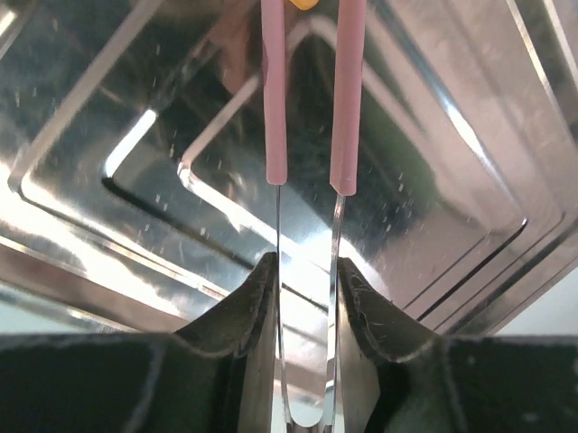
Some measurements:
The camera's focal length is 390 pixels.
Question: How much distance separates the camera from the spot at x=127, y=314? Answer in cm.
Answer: The spot at x=127, y=314 sits about 20.5cm away.

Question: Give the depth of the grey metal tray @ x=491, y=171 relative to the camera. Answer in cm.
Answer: That's 21.7cm.

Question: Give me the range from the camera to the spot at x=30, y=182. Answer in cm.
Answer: Around 16.0cm.

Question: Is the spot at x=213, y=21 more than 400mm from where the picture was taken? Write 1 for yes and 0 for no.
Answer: 0

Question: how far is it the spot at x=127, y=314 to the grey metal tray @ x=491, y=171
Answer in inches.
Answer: It's about 8.5in.

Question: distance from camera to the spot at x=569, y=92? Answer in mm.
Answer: Somewhere near 196mm.

